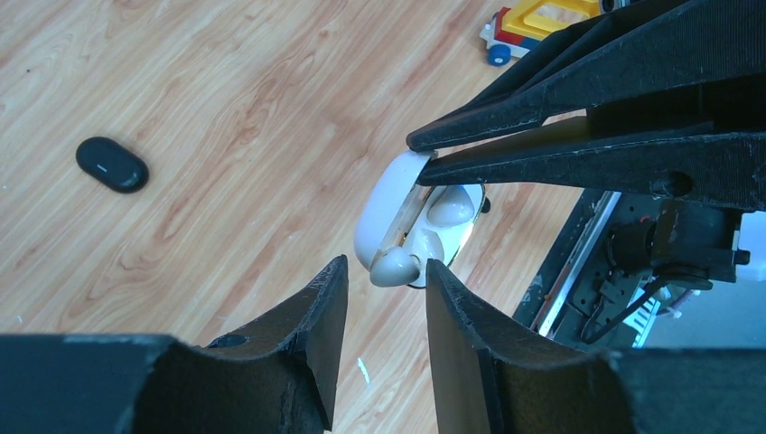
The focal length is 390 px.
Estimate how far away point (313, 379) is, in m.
0.078
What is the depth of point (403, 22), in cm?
47.5
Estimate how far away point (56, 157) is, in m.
0.379
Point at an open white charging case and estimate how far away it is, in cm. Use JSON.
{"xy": [383, 212], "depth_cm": 14.2}
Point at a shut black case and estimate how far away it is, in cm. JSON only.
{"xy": [112, 164], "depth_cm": 36.6}
